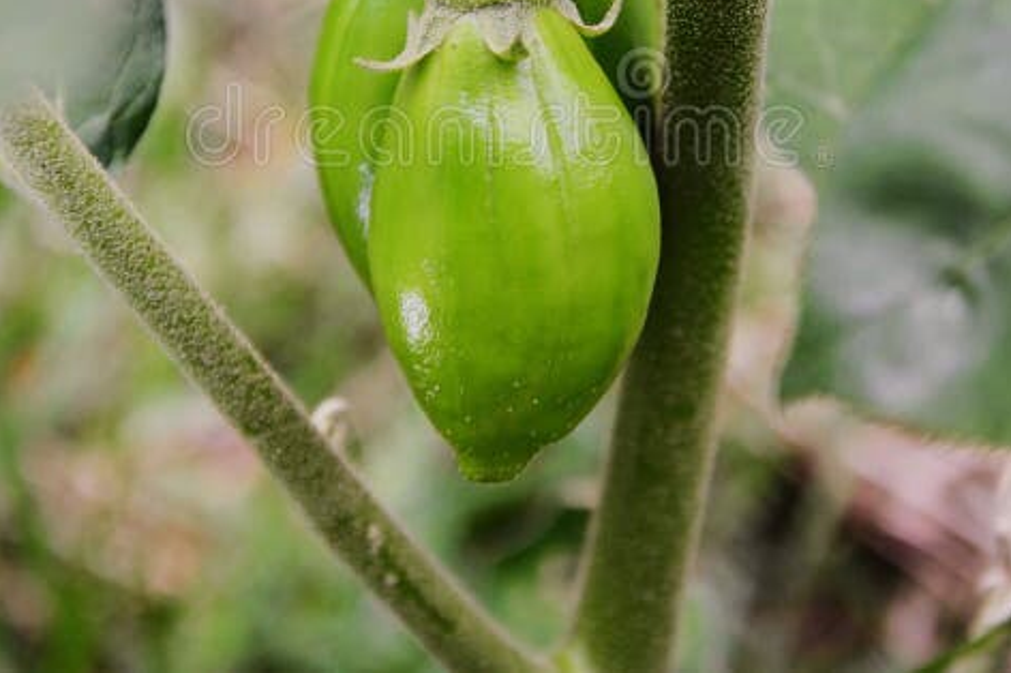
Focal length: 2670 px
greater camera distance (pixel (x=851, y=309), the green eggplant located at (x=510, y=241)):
The green eggplant located at (x=510, y=241).
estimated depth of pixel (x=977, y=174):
23.7 cm.
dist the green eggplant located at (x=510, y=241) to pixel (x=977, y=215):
7.1 cm.
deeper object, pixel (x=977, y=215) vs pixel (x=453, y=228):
Pixel (x=453, y=228).
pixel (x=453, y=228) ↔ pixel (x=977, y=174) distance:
7.5 cm.
